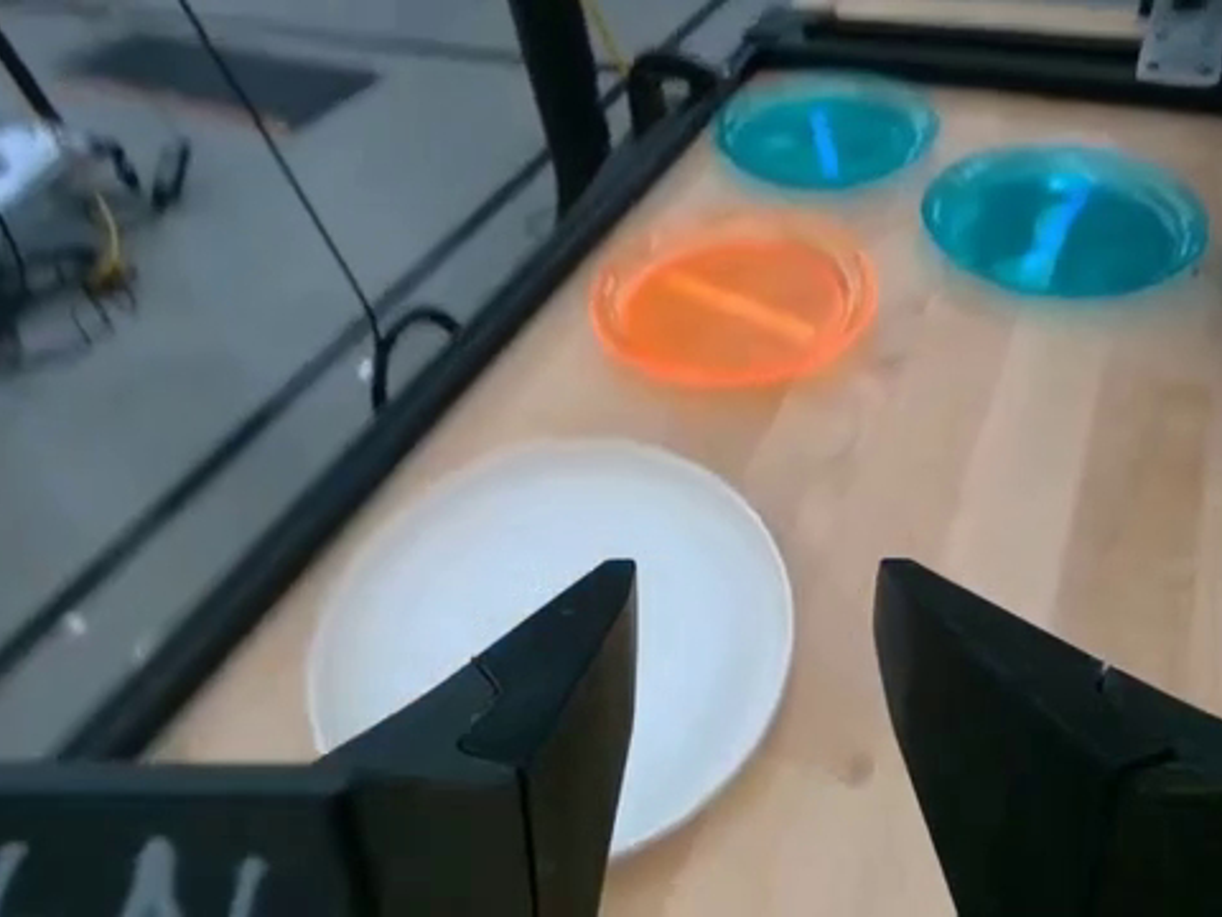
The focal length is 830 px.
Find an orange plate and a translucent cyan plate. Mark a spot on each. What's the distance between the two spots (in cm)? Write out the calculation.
Orange plate: at (734, 301), depth ≈ 47.2 cm
Translucent cyan plate: at (1062, 220), depth ≈ 49.0 cm
Gap across the image ≈ 20.5 cm
Depth gap = 49.0 - 47.2 = 1.8 cm
Straight-line distance = sqrt(gap across the image^2 + depth gap^2) = sqrt(20.5^2 + 1.8^2) = 20.6 cm
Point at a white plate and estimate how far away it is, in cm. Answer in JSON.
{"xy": [553, 508], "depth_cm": 38.1}
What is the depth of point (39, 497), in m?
1.683
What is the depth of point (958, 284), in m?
0.464
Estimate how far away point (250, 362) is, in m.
1.916
